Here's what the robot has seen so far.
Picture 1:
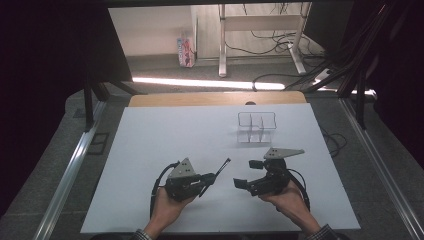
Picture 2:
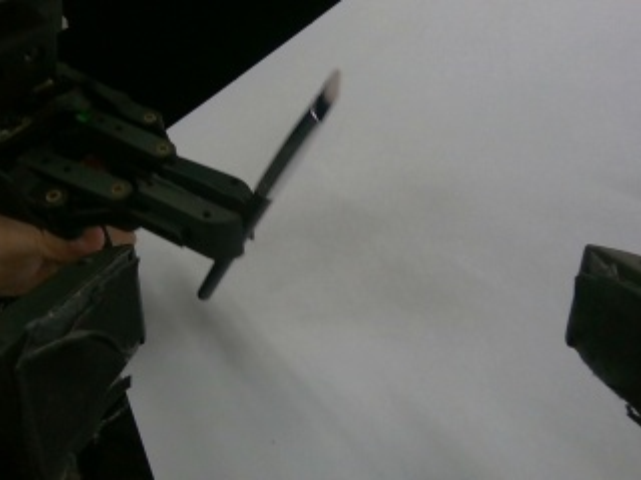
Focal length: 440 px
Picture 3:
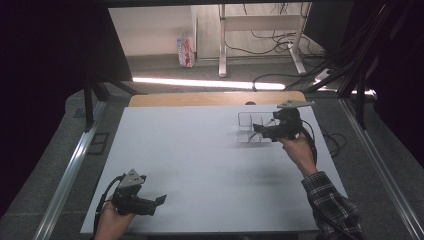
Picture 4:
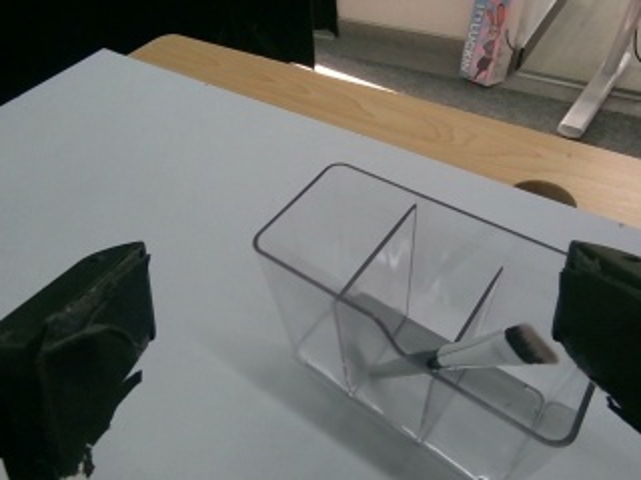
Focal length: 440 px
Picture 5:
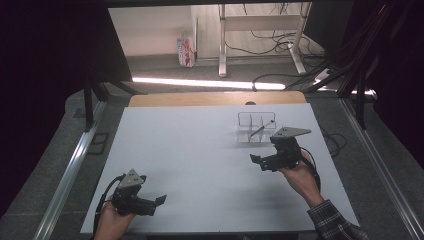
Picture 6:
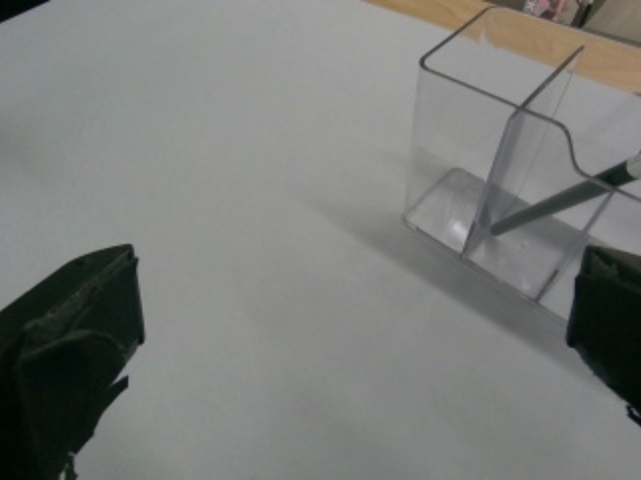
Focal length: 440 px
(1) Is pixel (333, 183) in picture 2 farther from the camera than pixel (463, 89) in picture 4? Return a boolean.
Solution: false
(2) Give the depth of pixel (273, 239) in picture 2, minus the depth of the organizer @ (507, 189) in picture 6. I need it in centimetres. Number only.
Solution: 13.5
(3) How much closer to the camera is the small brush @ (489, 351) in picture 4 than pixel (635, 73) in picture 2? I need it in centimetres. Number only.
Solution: 15.4
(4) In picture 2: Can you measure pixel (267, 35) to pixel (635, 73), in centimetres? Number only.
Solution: 89.1
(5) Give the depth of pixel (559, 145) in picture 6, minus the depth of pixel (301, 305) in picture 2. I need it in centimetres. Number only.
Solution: -11.6
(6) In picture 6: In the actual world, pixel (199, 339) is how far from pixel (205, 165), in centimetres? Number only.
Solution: 12.7
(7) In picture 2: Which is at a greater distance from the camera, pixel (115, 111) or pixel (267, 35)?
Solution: pixel (267, 35)
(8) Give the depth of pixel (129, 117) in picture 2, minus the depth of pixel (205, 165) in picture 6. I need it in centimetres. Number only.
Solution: -10.4
